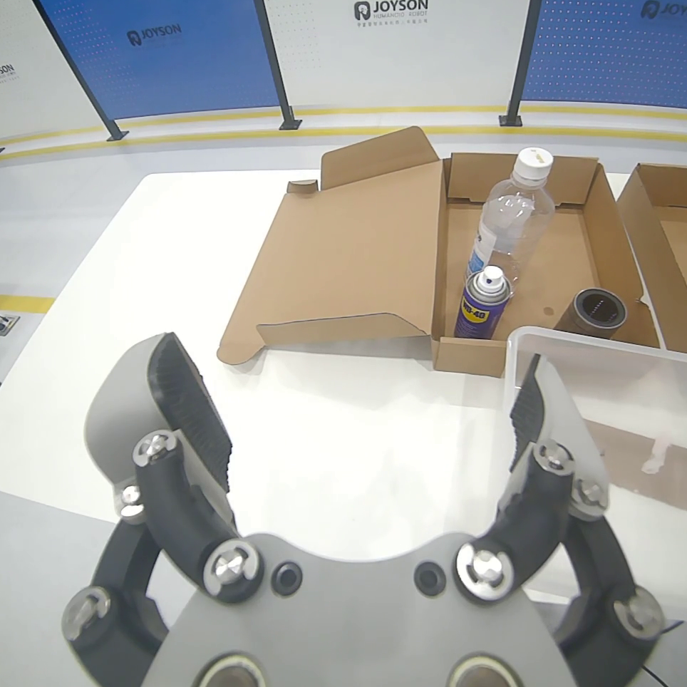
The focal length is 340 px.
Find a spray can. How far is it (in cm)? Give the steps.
Position in the image: (482, 304)
Opposite edges: (462, 295), (501, 313)
Size in the image = sqrt((501 - 462)**2 + (313 - 295)**2) = 43 px
Real size ~ 4.1 cm
Distance = focal length * real size / size in the image = 340 * 4.1 / 43 = 32.4 cm
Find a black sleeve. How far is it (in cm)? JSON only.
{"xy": [596, 310], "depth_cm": 34.6}
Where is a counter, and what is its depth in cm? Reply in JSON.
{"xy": [338, 430], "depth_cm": 36.9}
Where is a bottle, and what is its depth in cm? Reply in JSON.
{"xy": [512, 223], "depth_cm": 31.5}
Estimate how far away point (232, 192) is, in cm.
61.6
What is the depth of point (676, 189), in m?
0.462
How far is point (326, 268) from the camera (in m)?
0.454
